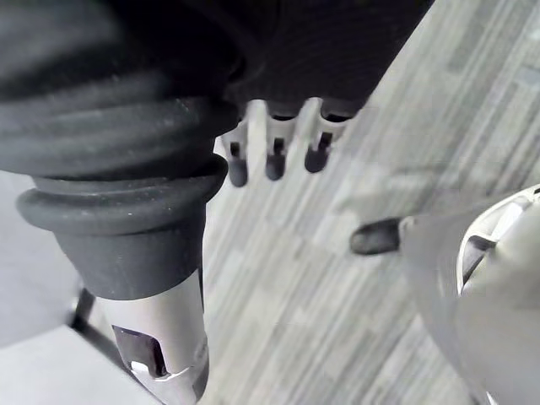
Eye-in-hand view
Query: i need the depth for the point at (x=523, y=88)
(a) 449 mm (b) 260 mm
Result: a
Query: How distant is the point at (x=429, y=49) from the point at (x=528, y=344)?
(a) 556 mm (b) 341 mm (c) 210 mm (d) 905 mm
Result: a
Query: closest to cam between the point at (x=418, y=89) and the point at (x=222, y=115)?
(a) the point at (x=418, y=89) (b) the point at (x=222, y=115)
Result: b
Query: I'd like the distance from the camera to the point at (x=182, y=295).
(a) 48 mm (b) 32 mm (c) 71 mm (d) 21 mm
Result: c
